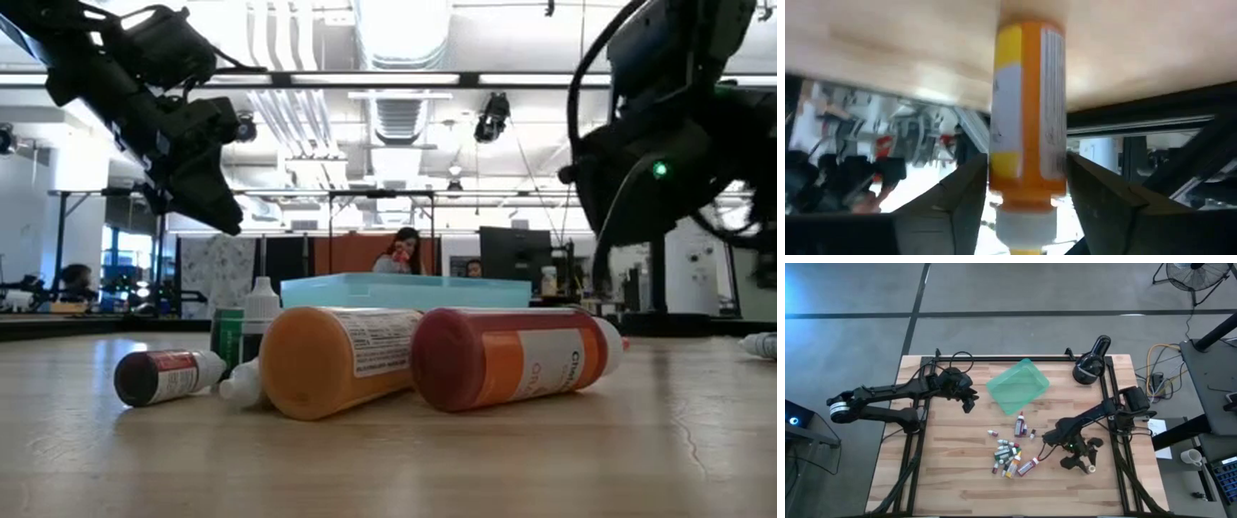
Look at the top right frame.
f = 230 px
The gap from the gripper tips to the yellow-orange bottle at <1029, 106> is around 1.3 inches.
